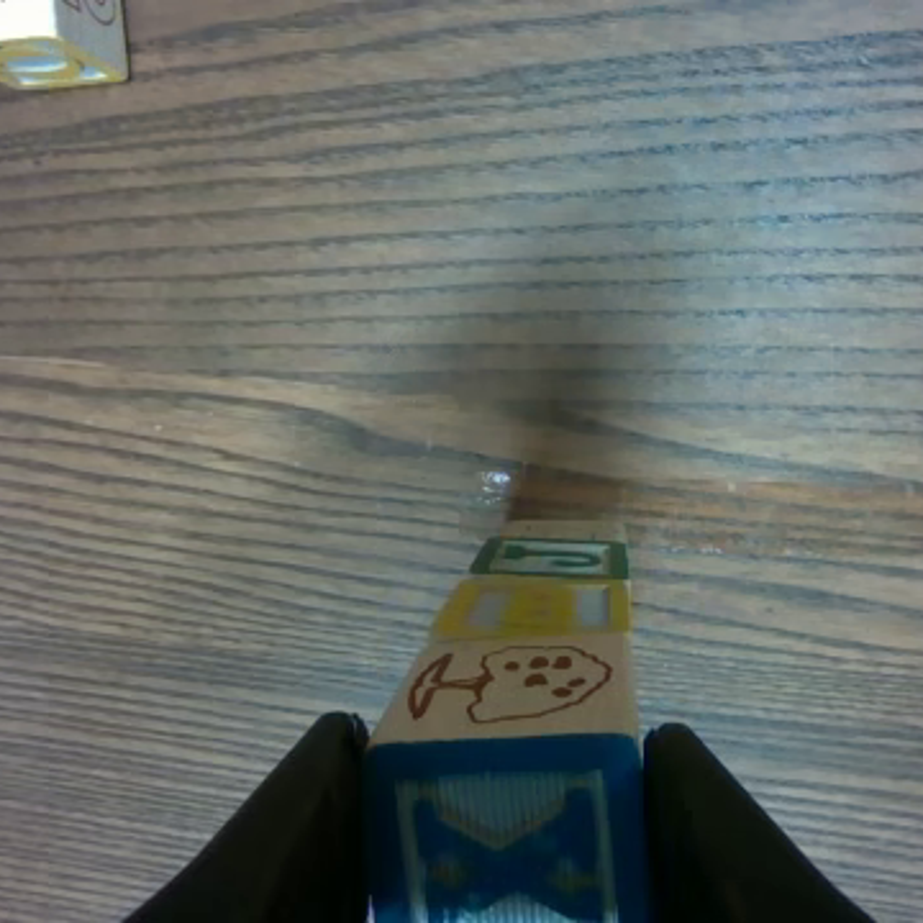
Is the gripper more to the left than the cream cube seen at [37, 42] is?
no

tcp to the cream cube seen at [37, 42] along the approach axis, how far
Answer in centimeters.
12.7

